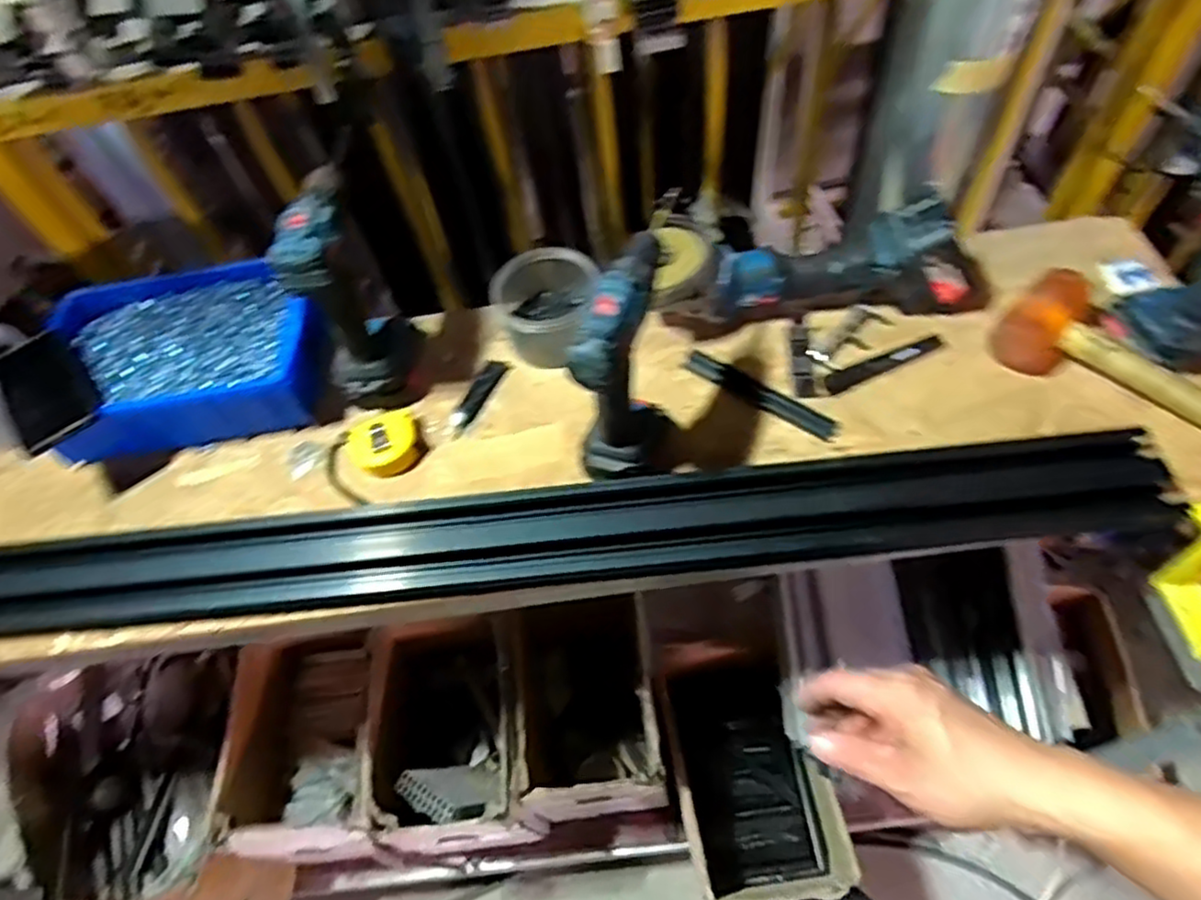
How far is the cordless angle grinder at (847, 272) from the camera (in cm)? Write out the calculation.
Endpoints: (653, 287), (975, 262)
Real size ~ 34.8 cm
Apparent size = sqrt((975 - 653)**2 + (287 - 262)**2) = 323 px
Focal length ~ 710 px
Depth = focal length * real size / apparent size = 710 * 34.8 / 323 = 76.5 cm
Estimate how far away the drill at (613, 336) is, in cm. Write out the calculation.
Endpoints: (634, 235), (644, 469)
Real size ~ 21.5 cm
Apparent size = sqrt((644 - 634)**2 + (469 - 235)**2) = 234 px
Depth = focal length * real size / apparent size = 710 * 21.5 / 234 = 65.2 cm
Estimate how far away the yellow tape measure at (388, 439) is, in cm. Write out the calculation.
Endpoints: (342, 448), (425, 448)
Real size ~ 8.7 cm
Apparent size = 425 - 342 = 83 px
Depth = focal length * real size / apparent size = 710 * 8.7 / 83 = 74.4 cm
